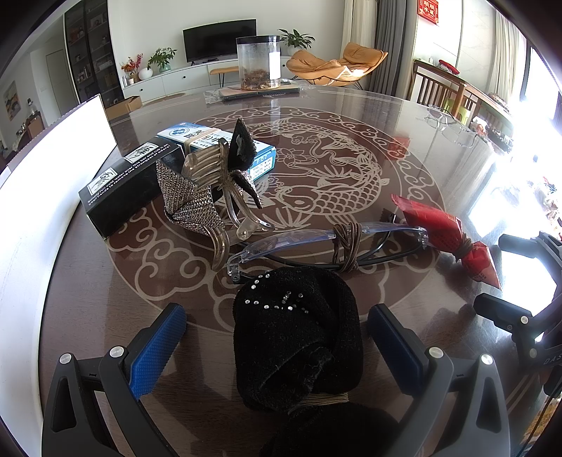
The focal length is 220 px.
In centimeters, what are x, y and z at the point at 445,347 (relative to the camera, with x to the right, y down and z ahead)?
(10.5, 6.3, 9.0)

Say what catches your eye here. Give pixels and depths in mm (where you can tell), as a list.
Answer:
- clear jar (258, 62)
- black box (126, 186): 139 mm
- bound glasses (326, 235)

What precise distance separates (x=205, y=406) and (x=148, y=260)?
0.10 meters

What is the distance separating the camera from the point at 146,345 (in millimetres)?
70

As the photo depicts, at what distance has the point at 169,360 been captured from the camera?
0.312ft

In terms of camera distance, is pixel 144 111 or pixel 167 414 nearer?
pixel 167 414

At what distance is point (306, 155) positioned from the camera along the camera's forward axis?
0.653ft

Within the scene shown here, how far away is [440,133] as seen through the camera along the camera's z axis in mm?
287

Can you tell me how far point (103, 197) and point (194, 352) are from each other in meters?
0.13

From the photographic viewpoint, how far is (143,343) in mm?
70

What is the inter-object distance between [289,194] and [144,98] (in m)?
3.05

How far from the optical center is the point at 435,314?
10.4 centimetres

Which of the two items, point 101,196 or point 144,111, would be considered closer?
point 101,196

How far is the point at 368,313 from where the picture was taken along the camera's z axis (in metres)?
0.10

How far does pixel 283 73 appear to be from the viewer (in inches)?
76.36

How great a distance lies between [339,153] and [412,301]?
160 mm

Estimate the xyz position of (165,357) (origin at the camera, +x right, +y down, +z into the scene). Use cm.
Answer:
(-5.1, 5.2, 8.1)

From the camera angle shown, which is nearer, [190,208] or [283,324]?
[283,324]
